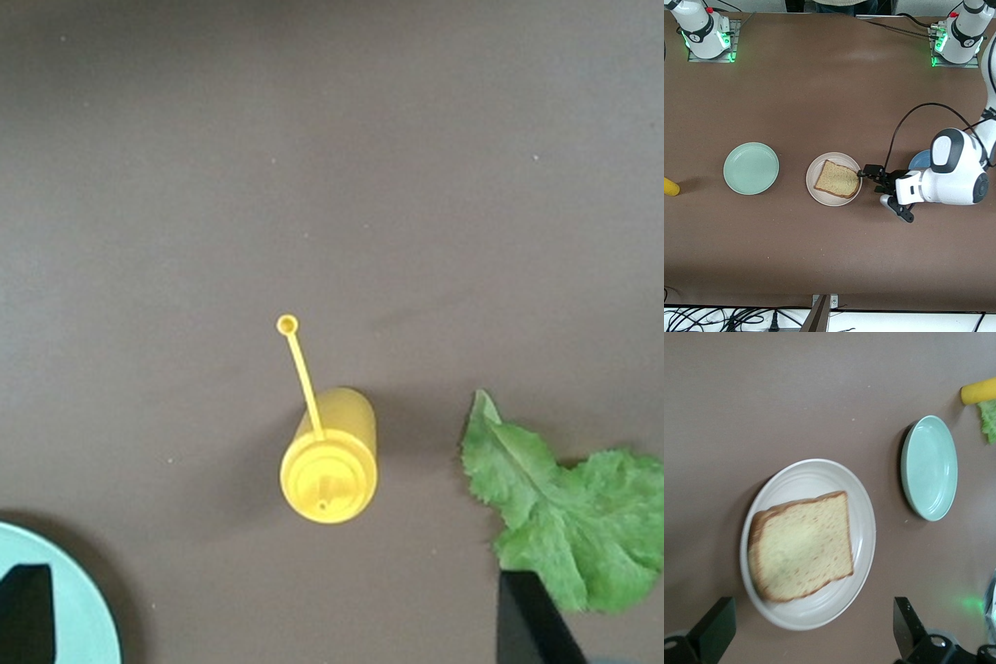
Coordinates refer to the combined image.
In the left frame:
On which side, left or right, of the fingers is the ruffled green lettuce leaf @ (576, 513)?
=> right
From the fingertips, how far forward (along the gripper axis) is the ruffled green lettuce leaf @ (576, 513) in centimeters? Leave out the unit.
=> 31.5
